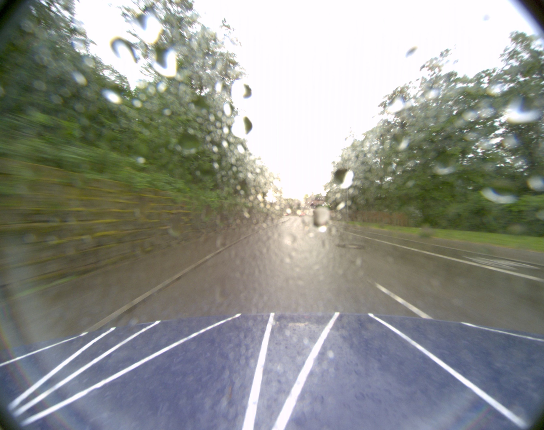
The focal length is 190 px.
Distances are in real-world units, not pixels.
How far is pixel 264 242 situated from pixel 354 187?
27.8m

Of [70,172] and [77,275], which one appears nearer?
[77,275]

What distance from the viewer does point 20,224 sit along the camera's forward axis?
3918 mm

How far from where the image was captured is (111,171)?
7132 millimetres

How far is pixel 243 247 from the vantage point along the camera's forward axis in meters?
9.91

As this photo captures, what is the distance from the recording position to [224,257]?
749cm

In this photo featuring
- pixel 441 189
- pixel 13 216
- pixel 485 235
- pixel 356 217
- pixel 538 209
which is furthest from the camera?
pixel 356 217

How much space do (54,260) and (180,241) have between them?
5.26m

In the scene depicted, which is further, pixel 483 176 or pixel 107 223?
pixel 483 176

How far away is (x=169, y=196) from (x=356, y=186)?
2856 centimetres

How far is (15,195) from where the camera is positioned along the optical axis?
4018mm

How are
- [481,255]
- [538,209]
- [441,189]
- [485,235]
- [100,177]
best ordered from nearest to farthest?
[100,177], [481,255], [538,209], [485,235], [441,189]

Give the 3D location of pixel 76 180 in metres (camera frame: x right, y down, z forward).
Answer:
(-5.32, -1.00, 5.15)

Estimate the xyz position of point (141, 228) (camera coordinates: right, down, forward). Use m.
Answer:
(-4.86, 0.42, 7.03)

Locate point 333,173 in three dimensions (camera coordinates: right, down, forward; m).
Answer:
(12.90, -9.27, 40.66)

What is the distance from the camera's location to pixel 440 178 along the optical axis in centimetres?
1572

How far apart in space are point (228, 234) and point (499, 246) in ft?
50.5

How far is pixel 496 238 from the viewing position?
1062 cm

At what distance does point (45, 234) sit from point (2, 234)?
0.61 metres

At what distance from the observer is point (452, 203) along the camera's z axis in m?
16.1

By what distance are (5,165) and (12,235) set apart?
207cm

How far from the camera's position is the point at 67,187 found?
518 centimetres

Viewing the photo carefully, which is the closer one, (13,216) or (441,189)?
(13,216)
